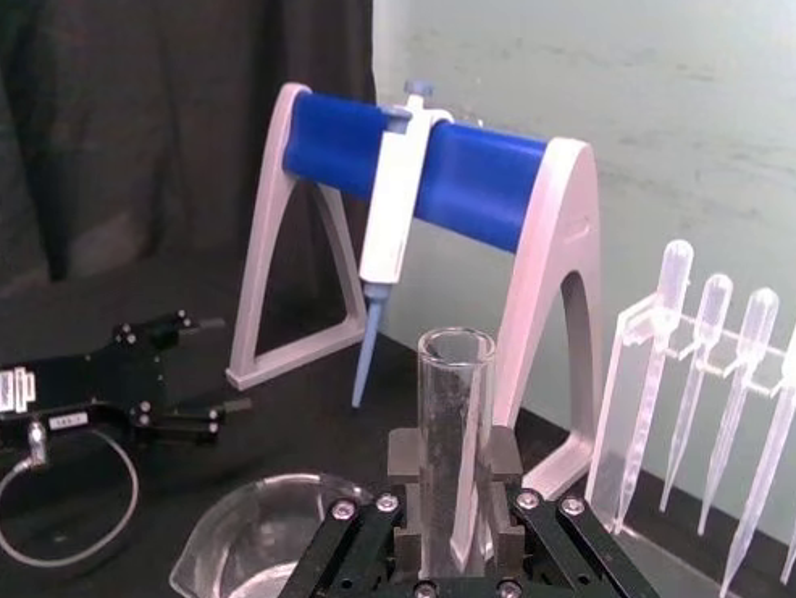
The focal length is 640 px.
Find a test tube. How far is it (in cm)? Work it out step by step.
Location: (441, 492)
Opposite edges: (420, 453), (488, 453)
Size in the image = 488 - 420 = 68 px
True size ≈ 1.5 cm
Depth = focal length × true size / size in the image = 640 × 1.5 / 68 = 14.1 cm
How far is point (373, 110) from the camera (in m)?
0.490
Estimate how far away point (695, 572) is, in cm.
41.8
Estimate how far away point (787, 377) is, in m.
0.316
